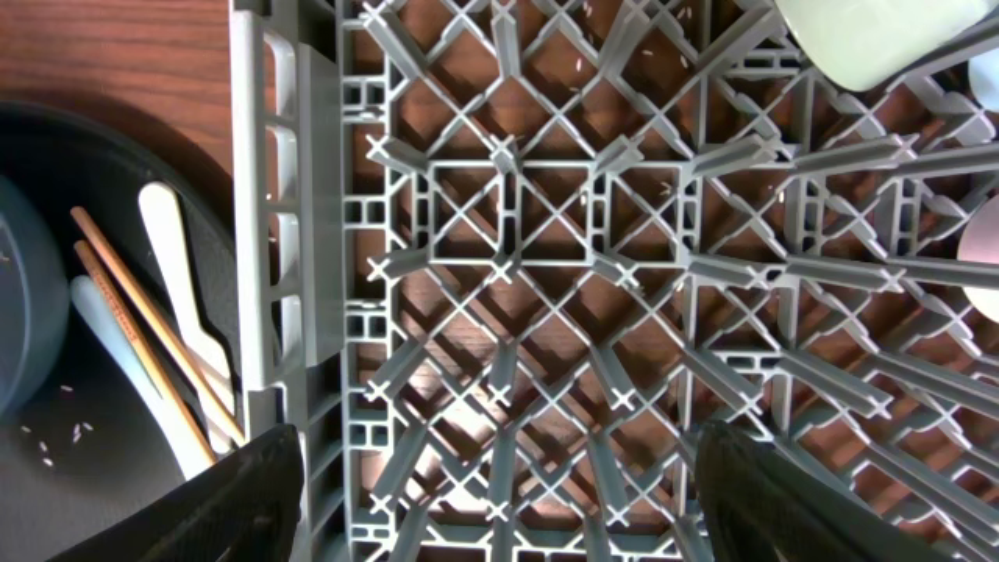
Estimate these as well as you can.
- the white spoon seen at (172, 256) lateral side vs the fingertips: left
- gap fingertips the pale cup seen at (874, 38): 205 millimeters
- remaining fingertip advance to the white spoon seen at (172, 256): 211 millimeters
